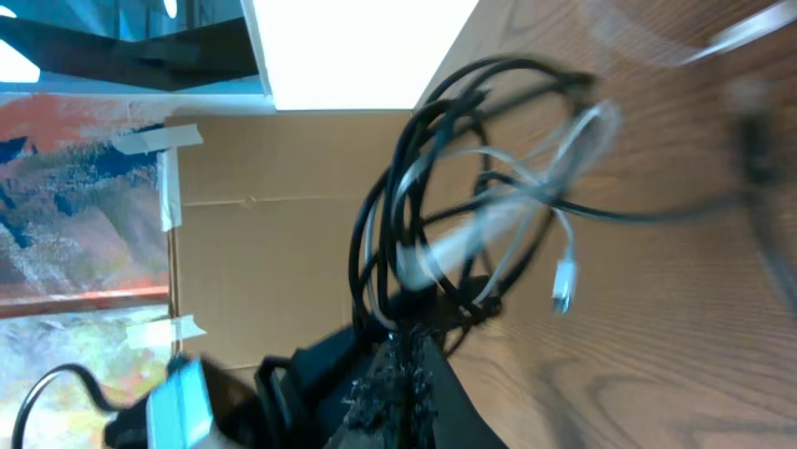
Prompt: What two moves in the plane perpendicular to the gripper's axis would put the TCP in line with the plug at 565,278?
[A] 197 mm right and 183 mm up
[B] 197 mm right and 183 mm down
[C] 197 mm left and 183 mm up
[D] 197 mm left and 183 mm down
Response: B

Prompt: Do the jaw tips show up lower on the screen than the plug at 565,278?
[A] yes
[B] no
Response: A

